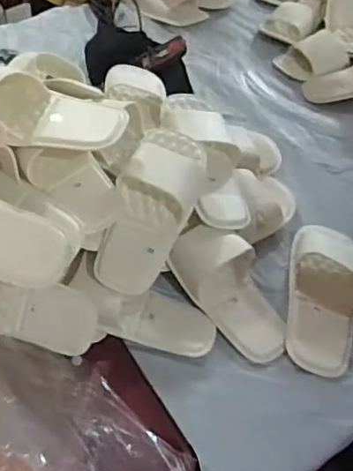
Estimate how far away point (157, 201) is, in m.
0.686
